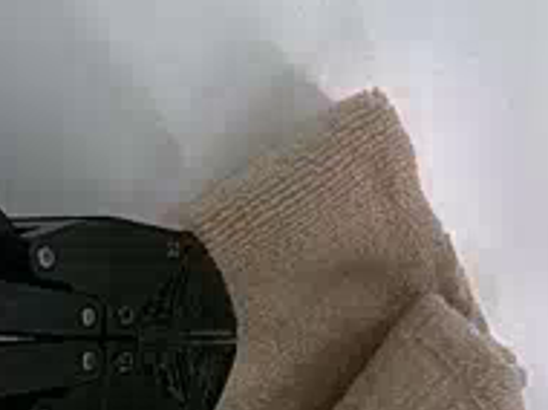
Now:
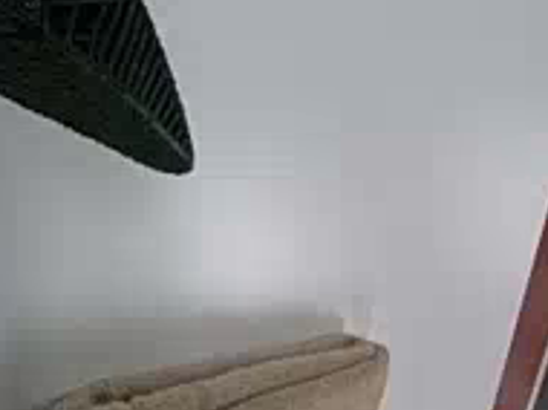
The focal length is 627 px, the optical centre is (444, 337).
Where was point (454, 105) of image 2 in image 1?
out of view
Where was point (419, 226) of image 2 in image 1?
out of view
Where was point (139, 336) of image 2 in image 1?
out of view
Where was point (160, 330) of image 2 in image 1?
out of view
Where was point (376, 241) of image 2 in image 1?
out of view
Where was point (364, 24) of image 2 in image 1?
out of view
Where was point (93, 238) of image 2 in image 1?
out of view
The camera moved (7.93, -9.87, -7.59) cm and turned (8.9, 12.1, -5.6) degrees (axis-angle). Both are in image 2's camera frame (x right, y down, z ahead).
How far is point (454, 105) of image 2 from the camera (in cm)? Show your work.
In image 1: out of view, so can't triangulate
Estimated depth ~ 37.5 cm
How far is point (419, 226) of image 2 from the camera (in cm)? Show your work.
In image 1: out of view, so can't triangulate
Estimated depth ~ 40.4 cm
